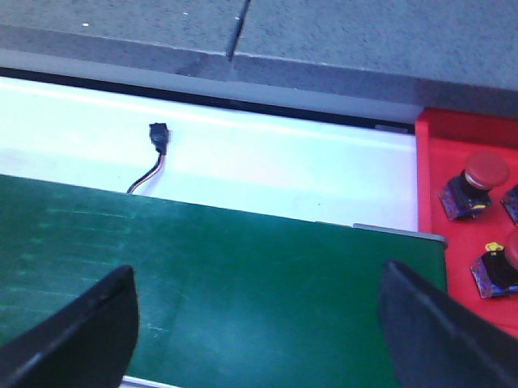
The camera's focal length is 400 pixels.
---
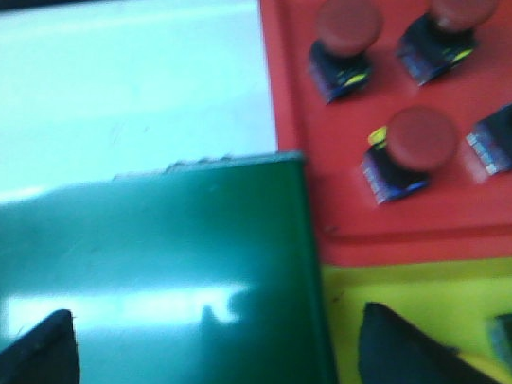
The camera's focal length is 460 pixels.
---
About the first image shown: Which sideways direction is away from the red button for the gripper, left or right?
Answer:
left
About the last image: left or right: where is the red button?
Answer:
right
